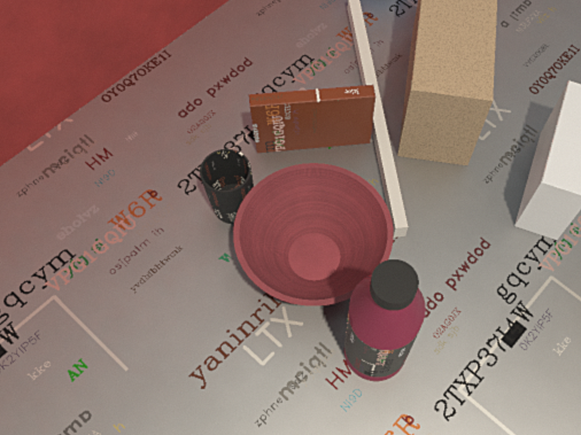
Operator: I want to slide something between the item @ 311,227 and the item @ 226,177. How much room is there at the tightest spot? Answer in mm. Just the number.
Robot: 5
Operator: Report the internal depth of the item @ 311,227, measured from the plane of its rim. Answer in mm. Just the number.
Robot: 51
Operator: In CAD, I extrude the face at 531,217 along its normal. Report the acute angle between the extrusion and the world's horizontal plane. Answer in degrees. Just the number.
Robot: 0
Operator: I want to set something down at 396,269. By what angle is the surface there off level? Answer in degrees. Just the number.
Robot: 0
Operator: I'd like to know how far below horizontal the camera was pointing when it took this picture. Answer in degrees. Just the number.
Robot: 62
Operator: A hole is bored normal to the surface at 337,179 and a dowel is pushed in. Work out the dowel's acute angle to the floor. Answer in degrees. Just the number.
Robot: 29
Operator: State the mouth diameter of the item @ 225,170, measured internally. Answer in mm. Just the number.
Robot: 39
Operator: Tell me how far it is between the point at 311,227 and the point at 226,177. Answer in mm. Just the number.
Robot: 90
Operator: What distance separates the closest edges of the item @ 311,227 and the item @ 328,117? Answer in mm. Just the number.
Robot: 51
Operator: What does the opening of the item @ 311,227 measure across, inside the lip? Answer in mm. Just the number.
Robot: 121
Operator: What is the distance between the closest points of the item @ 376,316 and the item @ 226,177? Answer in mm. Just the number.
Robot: 140
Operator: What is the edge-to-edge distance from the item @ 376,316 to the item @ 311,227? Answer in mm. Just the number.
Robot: 8
